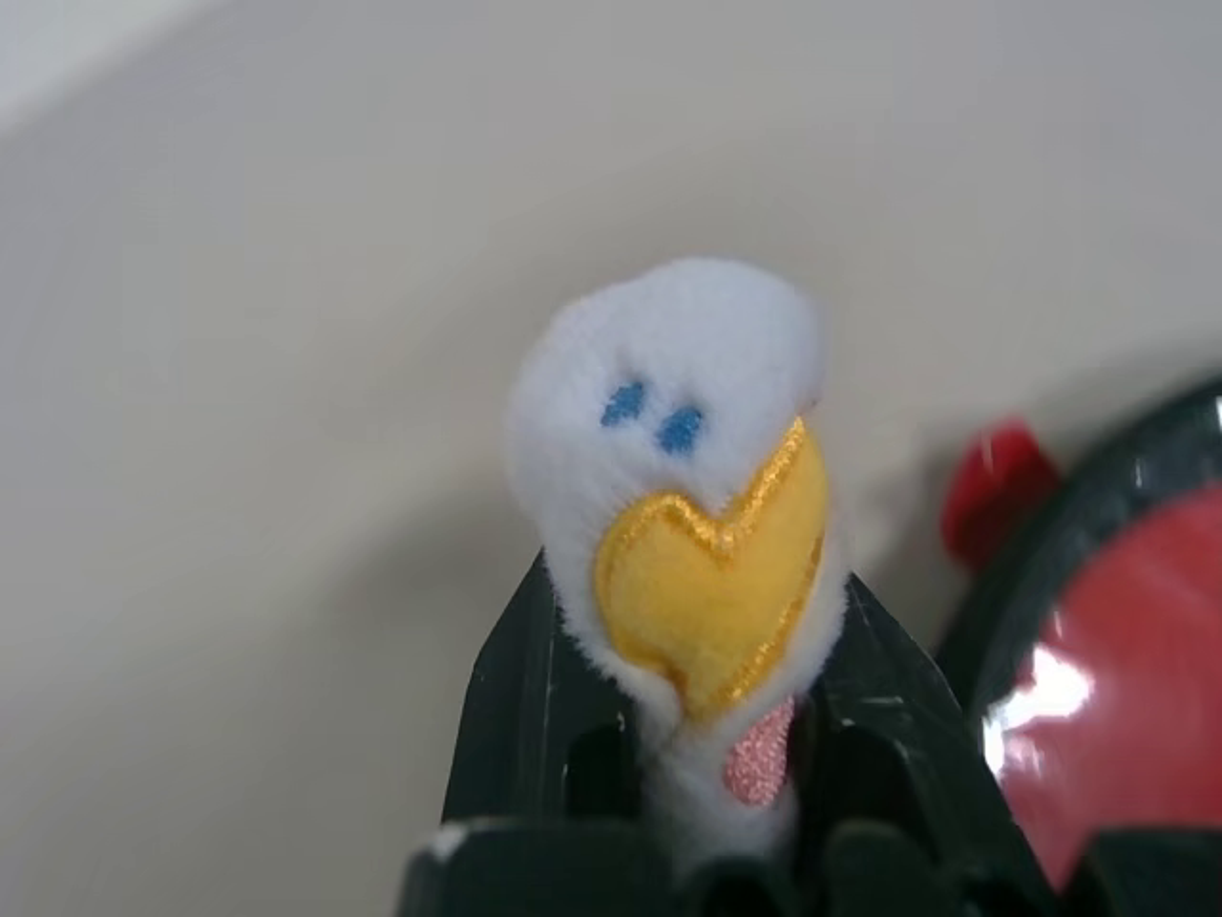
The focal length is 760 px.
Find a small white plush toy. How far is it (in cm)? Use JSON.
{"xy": [669, 476], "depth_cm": 6.3}
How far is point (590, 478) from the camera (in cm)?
6.5
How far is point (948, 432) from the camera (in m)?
0.14
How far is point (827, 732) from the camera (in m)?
0.06
